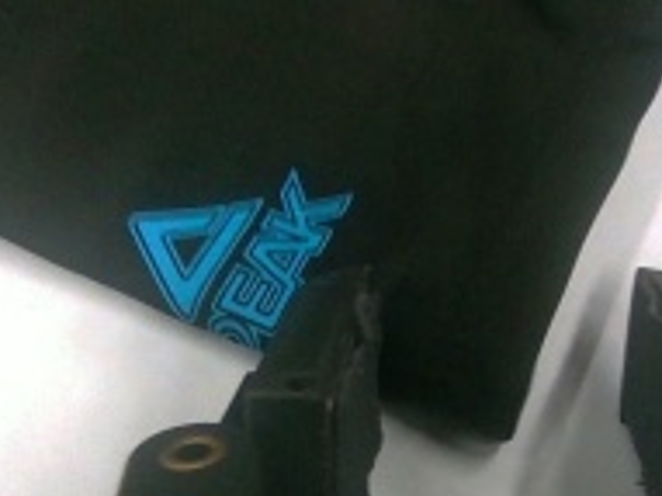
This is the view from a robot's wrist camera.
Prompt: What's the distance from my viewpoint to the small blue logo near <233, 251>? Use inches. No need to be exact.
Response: 4 inches or so.

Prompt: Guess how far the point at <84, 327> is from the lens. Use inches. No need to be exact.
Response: I'd estimate 5 inches.

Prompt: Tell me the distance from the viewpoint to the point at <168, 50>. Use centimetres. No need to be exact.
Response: The depth is 12 centimetres.

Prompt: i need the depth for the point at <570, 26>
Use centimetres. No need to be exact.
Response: The depth is 11 centimetres.

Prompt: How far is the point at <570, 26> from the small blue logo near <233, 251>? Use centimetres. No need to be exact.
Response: I'd say 6 centimetres.

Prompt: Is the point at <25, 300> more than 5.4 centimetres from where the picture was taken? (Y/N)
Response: Y.

